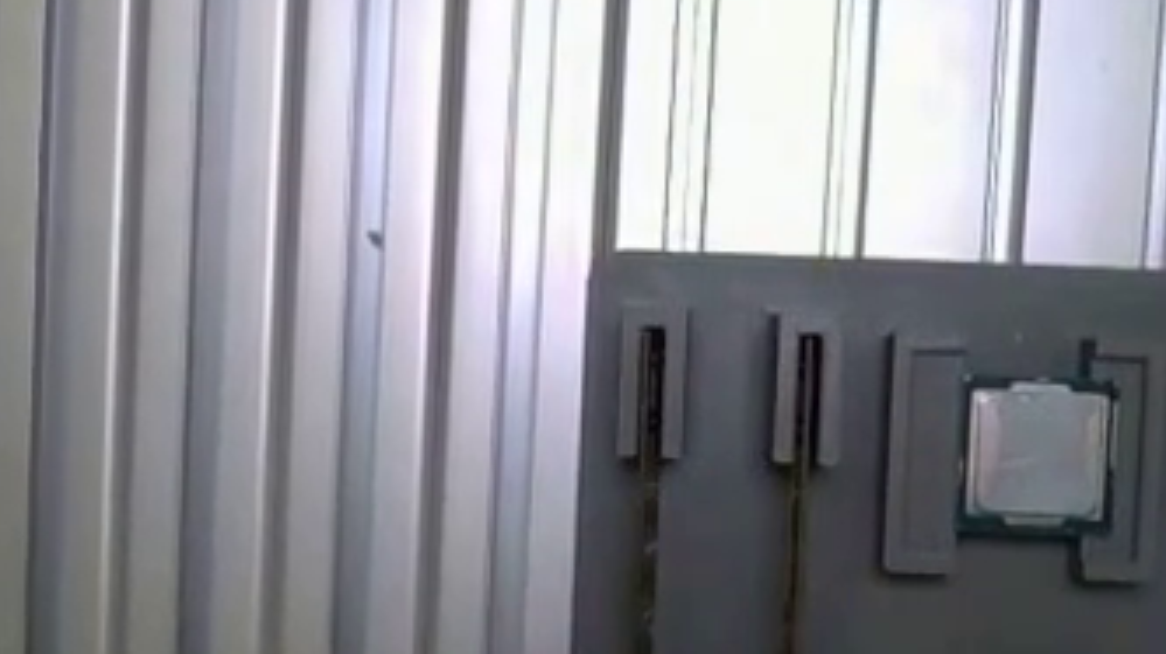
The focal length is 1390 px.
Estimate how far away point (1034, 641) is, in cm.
33.8
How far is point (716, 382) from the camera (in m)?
0.337
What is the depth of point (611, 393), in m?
0.340
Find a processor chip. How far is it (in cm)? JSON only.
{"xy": [1034, 463], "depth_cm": 32.4}
